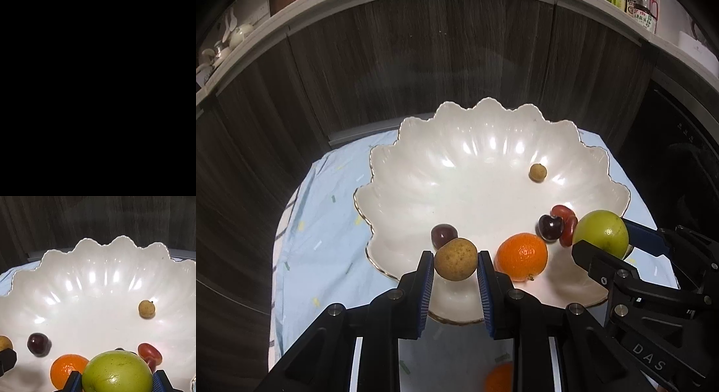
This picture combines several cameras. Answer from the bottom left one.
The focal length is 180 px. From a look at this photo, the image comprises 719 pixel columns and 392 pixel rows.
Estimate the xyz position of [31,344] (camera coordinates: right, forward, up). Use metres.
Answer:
(-0.084, 0.211, -0.060)

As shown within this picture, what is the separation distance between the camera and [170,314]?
0.726ft

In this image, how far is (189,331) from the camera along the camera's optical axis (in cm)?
18.1

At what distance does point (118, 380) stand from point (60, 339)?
0.516ft

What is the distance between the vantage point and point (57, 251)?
29.4 cm

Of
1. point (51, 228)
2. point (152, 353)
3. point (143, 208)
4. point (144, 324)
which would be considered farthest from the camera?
point (51, 228)

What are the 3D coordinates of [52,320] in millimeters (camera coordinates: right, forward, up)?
(-70, 265, -38)

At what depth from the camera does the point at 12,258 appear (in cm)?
63.6

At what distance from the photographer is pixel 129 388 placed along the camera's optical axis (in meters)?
0.090

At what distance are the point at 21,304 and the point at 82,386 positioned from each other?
18.9 centimetres

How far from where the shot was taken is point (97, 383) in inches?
3.80

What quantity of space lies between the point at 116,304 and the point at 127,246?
0.315 ft

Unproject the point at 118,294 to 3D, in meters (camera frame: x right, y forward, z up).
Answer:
(0.031, 0.278, -0.001)

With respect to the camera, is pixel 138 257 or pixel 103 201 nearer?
pixel 138 257

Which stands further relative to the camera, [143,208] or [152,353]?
[143,208]

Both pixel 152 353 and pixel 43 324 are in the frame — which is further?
pixel 43 324

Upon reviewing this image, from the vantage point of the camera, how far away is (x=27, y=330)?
0.246 m

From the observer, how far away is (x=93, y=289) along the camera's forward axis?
0.293 metres

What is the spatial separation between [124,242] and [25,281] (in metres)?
0.167

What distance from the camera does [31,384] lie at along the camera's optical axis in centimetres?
18.2

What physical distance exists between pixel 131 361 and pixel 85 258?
22.3 centimetres

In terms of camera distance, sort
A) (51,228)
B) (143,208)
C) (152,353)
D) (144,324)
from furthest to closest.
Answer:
1. (51,228)
2. (143,208)
3. (144,324)
4. (152,353)

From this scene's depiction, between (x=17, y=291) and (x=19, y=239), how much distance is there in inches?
15.51
